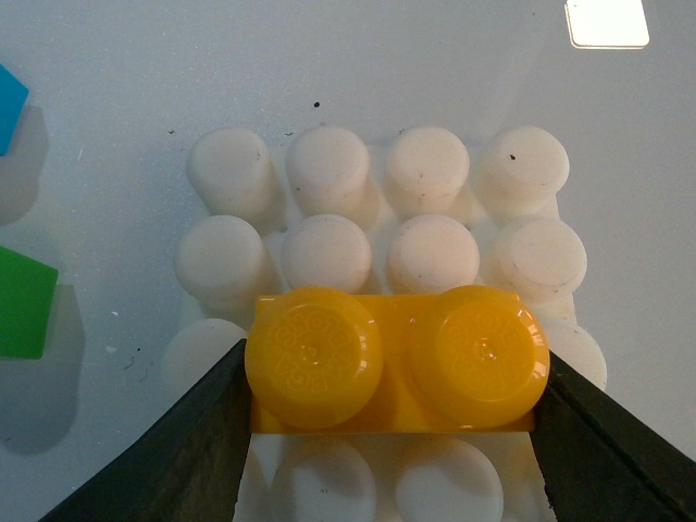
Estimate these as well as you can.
What's the depth of the surface at (125, 28) in this frame (m)? 0.172
Depth order question: does the surface at (286, 82) come after the surface at (252, 213) going away from the camera? yes
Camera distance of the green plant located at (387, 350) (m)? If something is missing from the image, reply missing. missing
Find a yellow block and give the pixel. If something is missing from the image, reply missing. (398, 364)
